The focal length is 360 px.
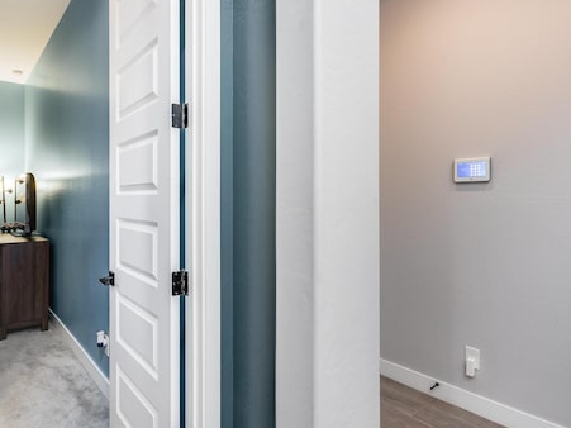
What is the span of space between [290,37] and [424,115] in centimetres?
183

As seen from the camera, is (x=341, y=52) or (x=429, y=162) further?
(x=429, y=162)

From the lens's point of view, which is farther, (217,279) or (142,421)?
(142,421)

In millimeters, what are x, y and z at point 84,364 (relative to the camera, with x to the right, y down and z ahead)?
(-1491, 1103, 2605)

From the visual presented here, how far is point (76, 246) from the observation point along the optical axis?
2699mm

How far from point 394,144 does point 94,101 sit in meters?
2.15

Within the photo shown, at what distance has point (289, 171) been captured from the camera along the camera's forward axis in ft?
3.00

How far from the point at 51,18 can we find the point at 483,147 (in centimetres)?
368

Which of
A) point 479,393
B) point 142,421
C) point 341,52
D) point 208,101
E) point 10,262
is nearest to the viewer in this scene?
point 341,52

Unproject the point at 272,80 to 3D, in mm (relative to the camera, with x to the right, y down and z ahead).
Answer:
(-40, -390, 1030)

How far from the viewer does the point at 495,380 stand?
2.21 meters

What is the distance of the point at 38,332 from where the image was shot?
323 cm

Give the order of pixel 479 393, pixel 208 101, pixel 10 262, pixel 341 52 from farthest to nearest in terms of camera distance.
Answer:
pixel 10 262 → pixel 479 393 → pixel 208 101 → pixel 341 52

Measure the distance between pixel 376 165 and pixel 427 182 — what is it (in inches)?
65.0

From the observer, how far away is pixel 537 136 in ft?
6.67

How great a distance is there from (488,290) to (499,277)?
10 centimetres

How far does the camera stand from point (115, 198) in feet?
5.65

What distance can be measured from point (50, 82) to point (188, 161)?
333 centimetres

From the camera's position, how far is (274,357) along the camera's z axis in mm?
1061

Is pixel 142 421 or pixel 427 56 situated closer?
pixel 142 421

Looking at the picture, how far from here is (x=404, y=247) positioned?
103 inches

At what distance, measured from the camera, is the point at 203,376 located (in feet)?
3.92

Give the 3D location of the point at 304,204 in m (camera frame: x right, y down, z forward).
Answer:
(0.04, -0.02, 0.88)
